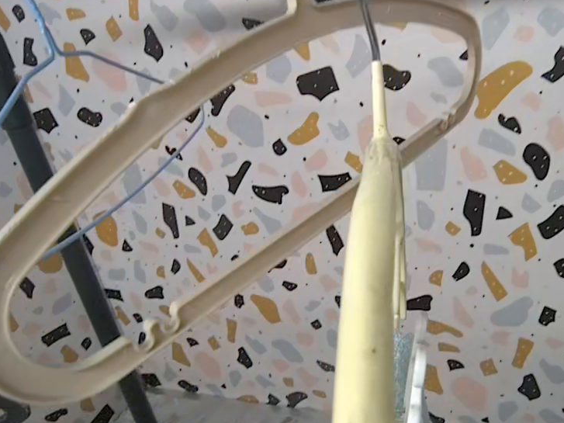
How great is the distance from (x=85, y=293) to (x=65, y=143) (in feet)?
1.506

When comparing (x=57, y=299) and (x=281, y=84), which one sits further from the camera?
(x=57, y=299)

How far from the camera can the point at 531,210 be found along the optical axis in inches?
24.25

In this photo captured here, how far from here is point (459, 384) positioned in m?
0.746

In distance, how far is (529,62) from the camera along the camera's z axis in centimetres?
57.0

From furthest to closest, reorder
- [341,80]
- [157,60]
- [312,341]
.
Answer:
[312,341]
[157,60]
[341,80]

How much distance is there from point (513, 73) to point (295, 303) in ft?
1.504

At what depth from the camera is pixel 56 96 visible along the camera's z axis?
91.4 centimetres

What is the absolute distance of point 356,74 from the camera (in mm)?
672

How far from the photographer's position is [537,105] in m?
0.578

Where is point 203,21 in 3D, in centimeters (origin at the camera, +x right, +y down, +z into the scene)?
(-9.5, -22.7, 74.8)

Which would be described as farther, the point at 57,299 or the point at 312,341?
the point at 57,299

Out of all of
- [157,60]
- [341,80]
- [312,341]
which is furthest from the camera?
[312,341]

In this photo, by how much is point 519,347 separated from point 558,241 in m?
0.159

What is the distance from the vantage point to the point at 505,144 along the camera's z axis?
0.608 metres

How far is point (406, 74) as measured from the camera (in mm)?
642

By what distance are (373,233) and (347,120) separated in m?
0.598

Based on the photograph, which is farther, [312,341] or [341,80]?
[312,341]

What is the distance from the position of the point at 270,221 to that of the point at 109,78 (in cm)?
30.6

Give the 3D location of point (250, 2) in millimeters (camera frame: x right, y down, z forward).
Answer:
(-31, -239, 707)

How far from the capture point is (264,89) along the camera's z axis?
74.2cm

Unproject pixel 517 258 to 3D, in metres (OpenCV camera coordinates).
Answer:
(0.309, 0.057, 0.643)

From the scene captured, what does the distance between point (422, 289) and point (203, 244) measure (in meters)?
0.371
